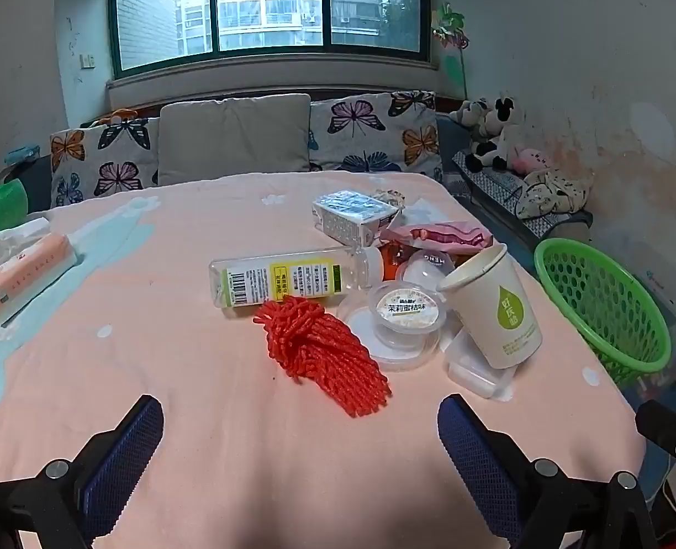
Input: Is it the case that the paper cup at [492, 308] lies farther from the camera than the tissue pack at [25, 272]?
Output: no
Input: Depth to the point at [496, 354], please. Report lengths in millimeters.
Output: 240
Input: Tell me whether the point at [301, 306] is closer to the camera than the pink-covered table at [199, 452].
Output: no
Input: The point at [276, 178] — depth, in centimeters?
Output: 64.2
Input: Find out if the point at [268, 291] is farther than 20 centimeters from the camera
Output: yes
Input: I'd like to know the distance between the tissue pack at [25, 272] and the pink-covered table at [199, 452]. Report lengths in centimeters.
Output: 35.2
